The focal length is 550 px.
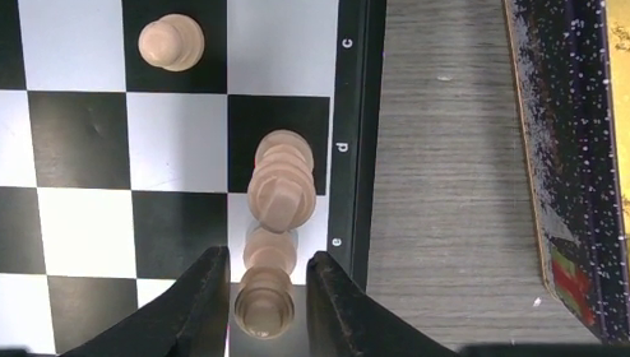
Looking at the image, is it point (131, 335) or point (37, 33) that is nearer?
point (131, 335)

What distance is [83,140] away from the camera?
17.2cm

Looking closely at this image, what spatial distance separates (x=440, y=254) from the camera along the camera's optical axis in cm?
20.3

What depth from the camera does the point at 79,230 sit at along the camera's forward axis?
17.9 centimetres

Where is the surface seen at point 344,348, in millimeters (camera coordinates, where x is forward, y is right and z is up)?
(80, 4, -25)

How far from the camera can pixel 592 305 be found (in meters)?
0.165

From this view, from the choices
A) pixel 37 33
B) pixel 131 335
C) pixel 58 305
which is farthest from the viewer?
pixel 58 305

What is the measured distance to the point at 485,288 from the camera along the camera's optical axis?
20.7cm

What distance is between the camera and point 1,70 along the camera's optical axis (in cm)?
16.5

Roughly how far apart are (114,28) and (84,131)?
0.111 feet

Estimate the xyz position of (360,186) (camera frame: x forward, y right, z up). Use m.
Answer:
(0.179, 0.014, -0.003)

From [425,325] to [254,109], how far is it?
0.347ft

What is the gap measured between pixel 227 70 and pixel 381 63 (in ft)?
0.154

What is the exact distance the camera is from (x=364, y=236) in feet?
0.603

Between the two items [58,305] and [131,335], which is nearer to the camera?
[131,335]

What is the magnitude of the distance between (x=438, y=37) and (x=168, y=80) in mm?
88

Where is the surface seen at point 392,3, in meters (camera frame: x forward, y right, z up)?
(0.181, 0.024, 0.056)

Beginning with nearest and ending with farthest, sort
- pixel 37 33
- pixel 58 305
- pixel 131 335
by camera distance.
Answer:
1. pixel 131 335
2. pixel 37 33
3. pixel 58 305

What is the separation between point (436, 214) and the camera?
0.199 m

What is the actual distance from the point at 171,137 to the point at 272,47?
0.138 ft

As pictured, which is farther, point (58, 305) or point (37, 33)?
point (58, 305)

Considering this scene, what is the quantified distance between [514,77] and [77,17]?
0.140 m

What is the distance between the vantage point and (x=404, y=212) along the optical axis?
199 millimetres
